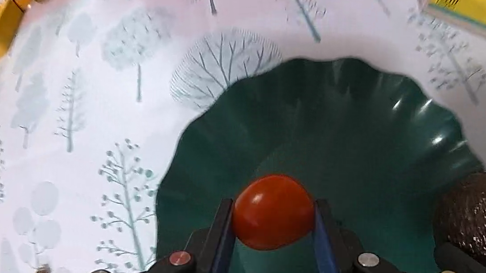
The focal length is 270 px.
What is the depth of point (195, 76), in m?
0.228
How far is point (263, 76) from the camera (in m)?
0.196
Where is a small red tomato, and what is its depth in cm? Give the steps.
Location: (272, 213)
Edge pixels: (235, 234), (307, 192)
Apparent span = √((307 − 235)² + (234 − 192)²) = 83 px
Actual span ≈ 3.4 cm
Distance = focal length × actual span / apparent span = 270 × 3.4 / 83 = 11.1 cm
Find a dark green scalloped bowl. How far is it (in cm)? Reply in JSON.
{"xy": [359, 133], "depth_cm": 19.8}
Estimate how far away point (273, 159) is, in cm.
19.6
